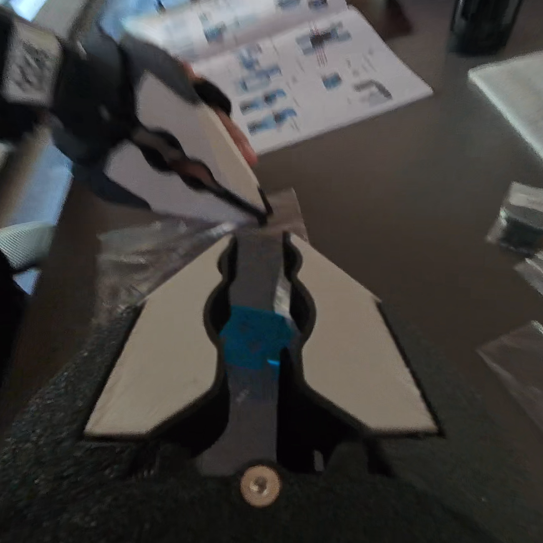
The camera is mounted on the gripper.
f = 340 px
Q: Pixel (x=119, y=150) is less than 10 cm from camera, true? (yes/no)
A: no
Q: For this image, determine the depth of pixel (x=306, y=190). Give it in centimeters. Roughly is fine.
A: Somewhere near 29 cm.
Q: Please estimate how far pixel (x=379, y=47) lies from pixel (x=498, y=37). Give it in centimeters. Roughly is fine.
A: Around 11 cm, point to point.
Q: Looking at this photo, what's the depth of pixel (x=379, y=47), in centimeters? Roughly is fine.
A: Somewhere near 38 cm.
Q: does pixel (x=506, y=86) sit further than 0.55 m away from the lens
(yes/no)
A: no
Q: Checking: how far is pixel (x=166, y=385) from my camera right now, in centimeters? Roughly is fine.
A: Around 7 cm.
